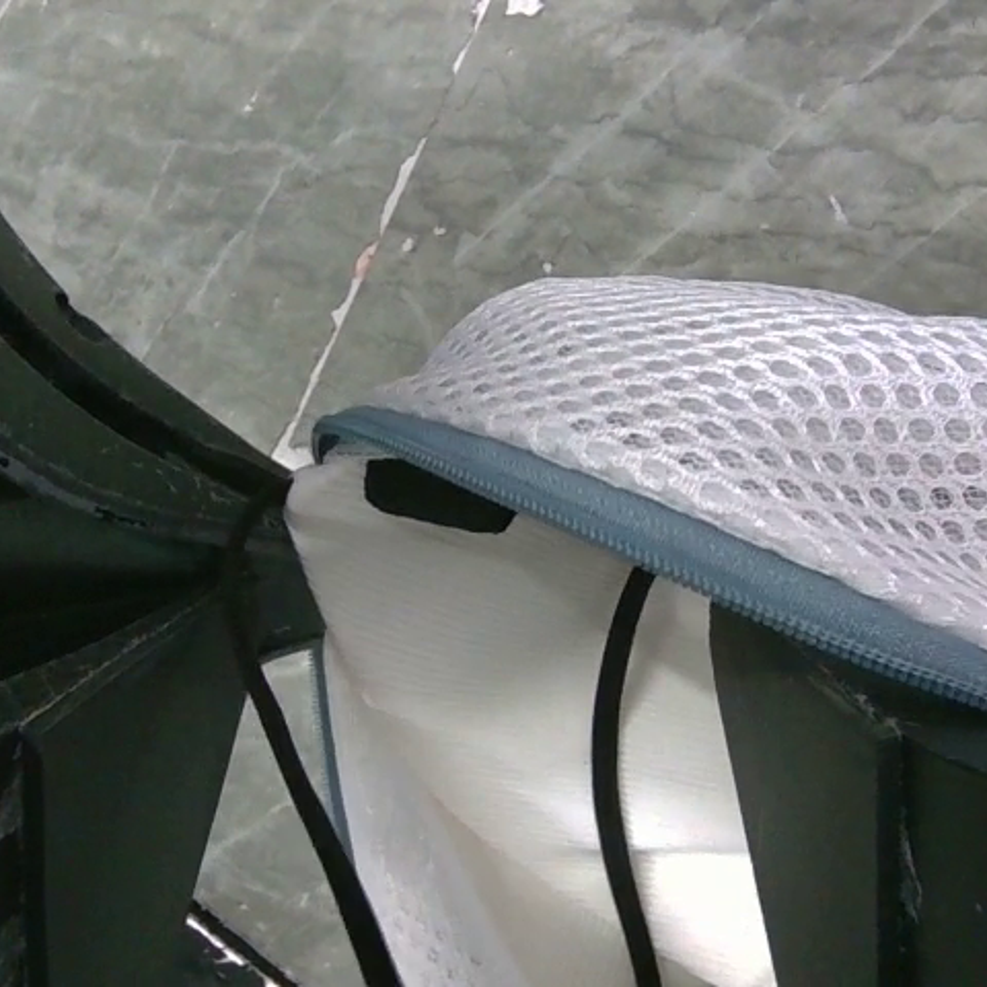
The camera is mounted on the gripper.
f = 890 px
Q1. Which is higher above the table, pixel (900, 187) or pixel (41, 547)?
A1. Pixel (41, 547) is higher.

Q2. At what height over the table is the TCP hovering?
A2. The drop is 6.4 centimetres.

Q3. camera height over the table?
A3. It's 20.1 centimetres up.

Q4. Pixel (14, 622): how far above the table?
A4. It's 10.2 centimetres up.

